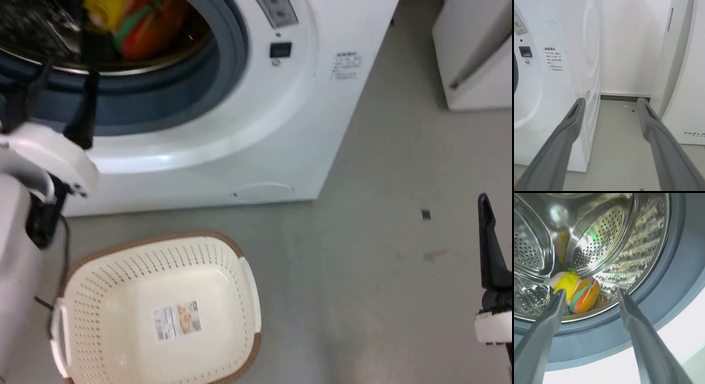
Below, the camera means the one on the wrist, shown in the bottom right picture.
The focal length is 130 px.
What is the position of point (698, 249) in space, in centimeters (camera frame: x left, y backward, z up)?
(-11.6, -18.1, 5.1)

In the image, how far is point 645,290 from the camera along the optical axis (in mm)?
272

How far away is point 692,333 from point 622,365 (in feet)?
0.51

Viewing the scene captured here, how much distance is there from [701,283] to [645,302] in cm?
10.1

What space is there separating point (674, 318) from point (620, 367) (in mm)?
160

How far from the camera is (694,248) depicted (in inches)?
7.38

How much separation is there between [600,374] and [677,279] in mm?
250

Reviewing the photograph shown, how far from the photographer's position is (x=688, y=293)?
0.20 m

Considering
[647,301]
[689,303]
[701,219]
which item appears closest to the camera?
[701,219]

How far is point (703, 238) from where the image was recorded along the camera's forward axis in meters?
0.17

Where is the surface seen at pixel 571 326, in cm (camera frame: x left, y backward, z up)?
(8.0, -26.7, -7.9)

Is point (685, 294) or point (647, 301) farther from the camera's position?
point (647, 301)

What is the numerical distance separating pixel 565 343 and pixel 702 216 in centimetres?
27.6

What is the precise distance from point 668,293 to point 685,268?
0.160 feet

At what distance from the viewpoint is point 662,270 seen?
0.25 m

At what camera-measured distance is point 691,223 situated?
182 mm

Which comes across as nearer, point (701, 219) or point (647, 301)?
point (701, 219)

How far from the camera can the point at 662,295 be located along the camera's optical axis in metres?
0.24

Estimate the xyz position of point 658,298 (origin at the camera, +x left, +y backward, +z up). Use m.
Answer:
(-0.088, -0.247, -0.018)

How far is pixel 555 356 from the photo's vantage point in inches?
8.00

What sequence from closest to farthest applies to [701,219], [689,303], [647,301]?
1. [701,219]
2. [689,303]
3. [647,301]

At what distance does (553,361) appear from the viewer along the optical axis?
19.7 cm

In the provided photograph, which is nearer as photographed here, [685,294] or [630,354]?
[685,294]
